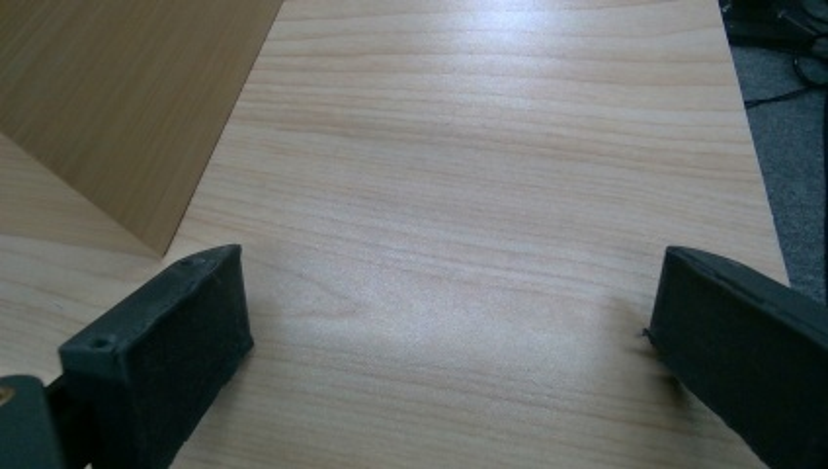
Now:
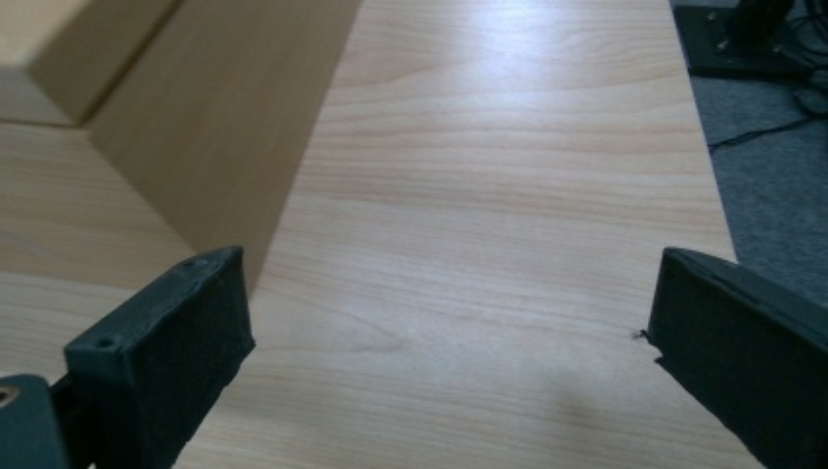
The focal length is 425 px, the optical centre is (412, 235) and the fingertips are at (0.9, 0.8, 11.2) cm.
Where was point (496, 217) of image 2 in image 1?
[481, 157]
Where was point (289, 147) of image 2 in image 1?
[231, 71]
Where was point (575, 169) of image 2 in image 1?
[578, 102]
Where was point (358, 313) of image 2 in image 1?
[303, 269]
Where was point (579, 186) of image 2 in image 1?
[583, 122]
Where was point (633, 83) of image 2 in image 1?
[652, 4]
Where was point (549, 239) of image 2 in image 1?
[545, 184]
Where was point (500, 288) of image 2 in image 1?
[482, 241]
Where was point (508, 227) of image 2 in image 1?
[495, 169]
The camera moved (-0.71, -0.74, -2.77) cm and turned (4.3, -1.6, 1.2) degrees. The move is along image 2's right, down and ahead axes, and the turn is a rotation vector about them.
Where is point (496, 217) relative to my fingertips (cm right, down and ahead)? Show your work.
Same point in image 1: (481, 157)
Lens distortion: small
Corrected for the turn = (481, 157) rotated by (-4.3, 1.6, -1.2) degrees = (491, 188)
Parallax in y = 188 − 217 = -29 px
Pixels from centre = 188 − 235 = -47 px
Depth = (focal length × move down − pixels from centre × move ahead) ÷ parallax = (425 × (-0.74) − (-47) × (-2.77)) ÷ (-29) = (-314.5 − 130.19) ÷ (-29) = -444.69 ÷ (-29) = 15.3 cm
Right of the camera = (x − centre x) × depth ÷ focal length = (496 − 412) × 15.3 ÷ 425 = 3.0 cm
Down from the camera = (y − centre y) × depth ÷ focal length = (217 − 235) × 15.3 ÷ 425 = -0.6 cm
Offset = (right, down, depth) − fingertips = (3.0, -0.6, 15.3) − (0.9, 0.8, 11.2) = (2.1, -1.4, 4.1) cm
Would closing now pinch that exact spot? no
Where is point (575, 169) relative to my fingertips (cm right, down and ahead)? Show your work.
Same point in image 1: (578, 102)
Lens distortion: small
Corrected for the turn = (578, 102) rotated by (-4.3, 1.6, -1.2) degrees = (586, 132)
Parallax in y = 132 − 169 = -37 px
Pixels from centre = 132 − 235 = -103 px
Depth = (focal length × move down − pixels from centre × move ahead) ÷ parallax = (425 × (-0.74) − (-103) × (-2.77)) ÷ (-37) = (-314.5 − 285.31) ÷ (-37) = -599.81 ÷ (-37) = 16.2 cm
Right of the camera = (x − centre x) × depth ÷ focal length = (575 − 412) × 16.2 ÷ 425 = 6.2 cm
Down from the camera = (y − centre y) × depth ÷ focal length = (169 − 235) × 16.2 ÷ 425 = -2.5 cm
Offset = (right, down, depth) − fingertips = (6.2, -2.5, 16.2) − (0.9, 0.8, 11.2) = (5.3, -3.3, 5.0) cm
Would closing now pinch that exact spot? no
